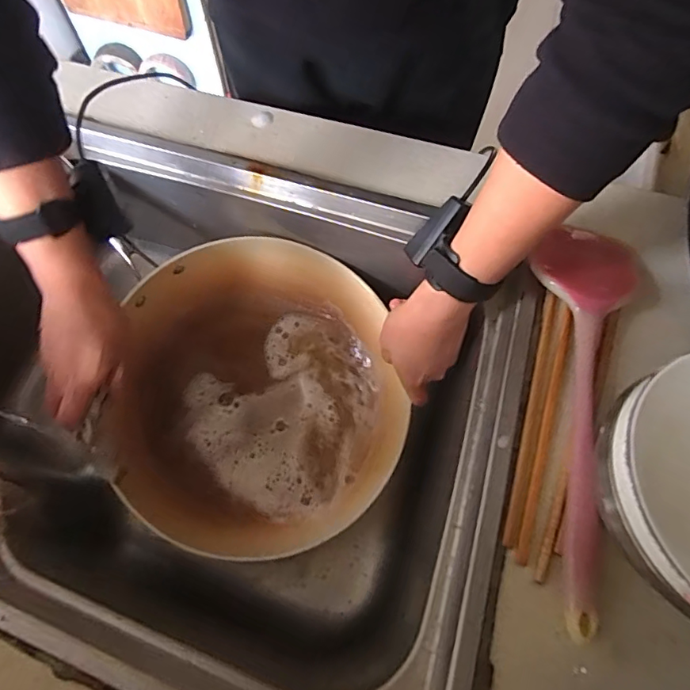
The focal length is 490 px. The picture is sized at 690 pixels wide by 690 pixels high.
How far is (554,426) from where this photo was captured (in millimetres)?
399

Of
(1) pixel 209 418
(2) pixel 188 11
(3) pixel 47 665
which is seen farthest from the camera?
(2) pixel 188 11

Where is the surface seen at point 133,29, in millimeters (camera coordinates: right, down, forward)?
(-615, -917, 1283)

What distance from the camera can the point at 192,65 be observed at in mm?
1372

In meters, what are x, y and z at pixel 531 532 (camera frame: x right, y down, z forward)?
(0.127, 0.127, 0.376)

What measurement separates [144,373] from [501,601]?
38.9cm

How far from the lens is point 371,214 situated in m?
0.476

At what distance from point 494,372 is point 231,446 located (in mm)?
299

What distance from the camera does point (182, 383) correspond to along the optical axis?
0.562 meters

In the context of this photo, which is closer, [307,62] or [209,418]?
[307,62]

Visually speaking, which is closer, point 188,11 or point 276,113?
point 276,113

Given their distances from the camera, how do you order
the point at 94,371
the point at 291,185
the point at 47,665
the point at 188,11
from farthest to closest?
the point at 188,11 → the point at 291,185 → the point at 94,371 → the point at 47,665

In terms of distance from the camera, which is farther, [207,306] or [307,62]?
[207,306]

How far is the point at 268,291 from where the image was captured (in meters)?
0.604

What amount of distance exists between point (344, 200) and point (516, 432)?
0.257 meters

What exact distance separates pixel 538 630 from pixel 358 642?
0.187m

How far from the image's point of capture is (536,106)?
0.304 m

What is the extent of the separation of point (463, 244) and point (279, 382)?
0.292 m

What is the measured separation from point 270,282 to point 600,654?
446mm

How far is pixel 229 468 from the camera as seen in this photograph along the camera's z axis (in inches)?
21.83

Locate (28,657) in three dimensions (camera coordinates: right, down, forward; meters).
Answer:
(-0.213, 0.205, 0.344)

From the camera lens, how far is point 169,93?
0.523 meters

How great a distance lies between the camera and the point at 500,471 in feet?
1.261
